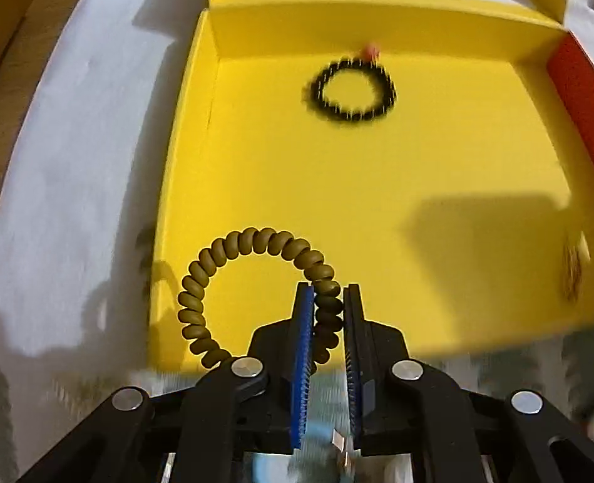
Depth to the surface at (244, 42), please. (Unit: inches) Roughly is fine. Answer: About 11 inches
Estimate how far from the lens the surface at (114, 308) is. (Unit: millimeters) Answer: About 225 millimeters
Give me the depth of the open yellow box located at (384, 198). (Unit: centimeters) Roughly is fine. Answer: About 25 centimeters
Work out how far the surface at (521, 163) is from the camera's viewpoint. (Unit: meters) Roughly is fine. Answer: About 0.26 meters
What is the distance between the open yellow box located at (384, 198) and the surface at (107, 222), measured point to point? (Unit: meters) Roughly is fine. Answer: About 0.19 meters
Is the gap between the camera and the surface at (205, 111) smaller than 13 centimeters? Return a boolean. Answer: False
